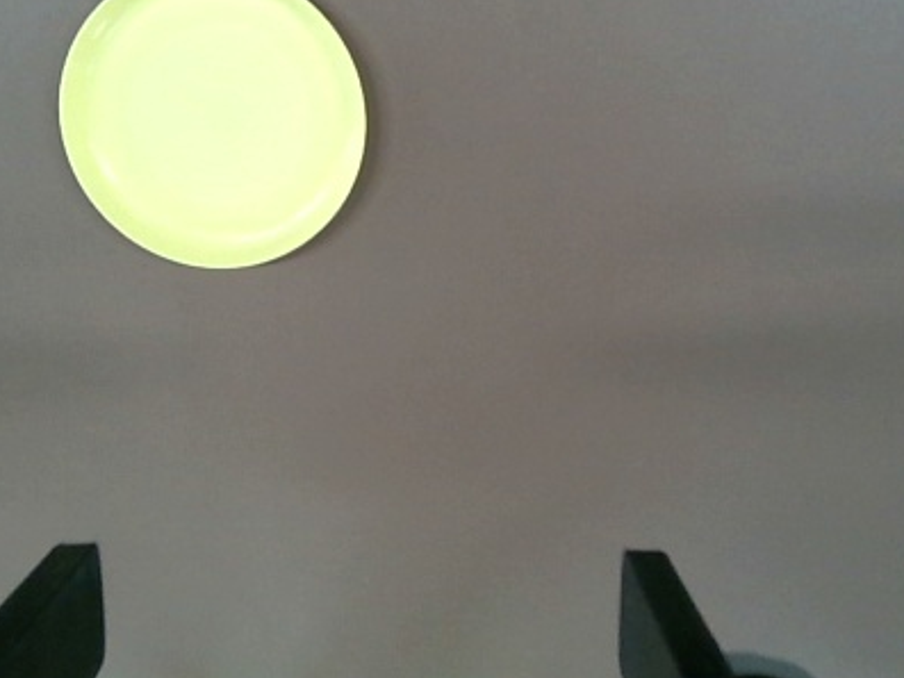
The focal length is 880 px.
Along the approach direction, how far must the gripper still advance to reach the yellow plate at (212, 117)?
399 millimetres
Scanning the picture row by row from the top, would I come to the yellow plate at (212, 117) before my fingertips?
yes
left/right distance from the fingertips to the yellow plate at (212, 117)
left 120 millimetres
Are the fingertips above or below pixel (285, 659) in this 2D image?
above
